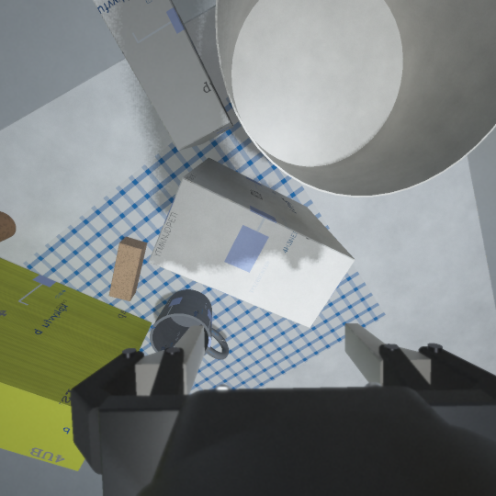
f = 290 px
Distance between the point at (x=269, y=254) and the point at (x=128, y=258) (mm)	234mm
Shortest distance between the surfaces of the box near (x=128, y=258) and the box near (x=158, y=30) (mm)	149mm
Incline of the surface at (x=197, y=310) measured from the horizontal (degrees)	86°
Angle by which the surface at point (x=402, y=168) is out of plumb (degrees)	1°
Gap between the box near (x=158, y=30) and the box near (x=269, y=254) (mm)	17mm
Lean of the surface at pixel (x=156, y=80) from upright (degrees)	90°
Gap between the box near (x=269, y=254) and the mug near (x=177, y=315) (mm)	104mm
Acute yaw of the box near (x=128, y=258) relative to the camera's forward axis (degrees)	22°
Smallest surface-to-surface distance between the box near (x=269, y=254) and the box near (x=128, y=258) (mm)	75mm
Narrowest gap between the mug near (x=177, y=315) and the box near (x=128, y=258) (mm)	44mm
